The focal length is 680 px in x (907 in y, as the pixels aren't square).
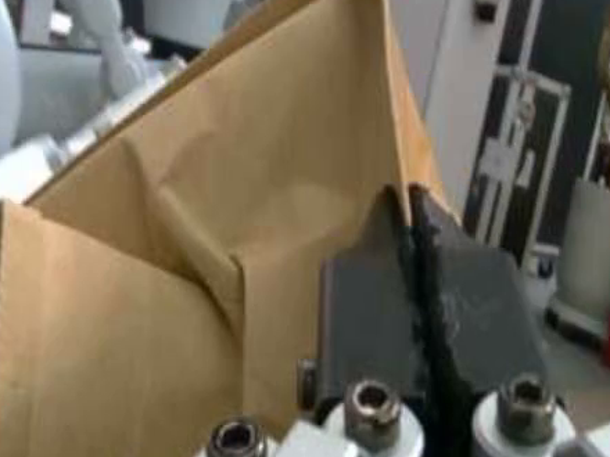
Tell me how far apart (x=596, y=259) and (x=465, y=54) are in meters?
0.873

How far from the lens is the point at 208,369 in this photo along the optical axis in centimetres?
14.0

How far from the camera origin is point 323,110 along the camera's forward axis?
14.9 centimetres

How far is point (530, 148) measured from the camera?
238.1cm

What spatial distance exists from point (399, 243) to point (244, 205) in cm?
4.0

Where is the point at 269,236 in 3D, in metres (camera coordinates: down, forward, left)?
(0.001, 0.146, 0.007)

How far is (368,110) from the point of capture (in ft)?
0.480

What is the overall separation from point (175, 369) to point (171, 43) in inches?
49.16

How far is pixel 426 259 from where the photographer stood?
0.383 ft

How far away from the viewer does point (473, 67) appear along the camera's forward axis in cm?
205.3

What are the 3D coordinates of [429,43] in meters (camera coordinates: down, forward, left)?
(-0.413, 1.997, -0.373)

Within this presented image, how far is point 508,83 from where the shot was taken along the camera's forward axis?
2.370 m

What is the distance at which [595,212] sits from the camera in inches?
97.01

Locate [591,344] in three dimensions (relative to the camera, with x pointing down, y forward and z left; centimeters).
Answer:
(32.0, 242.8, -106.0)

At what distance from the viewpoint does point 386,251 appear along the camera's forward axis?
0.120 m
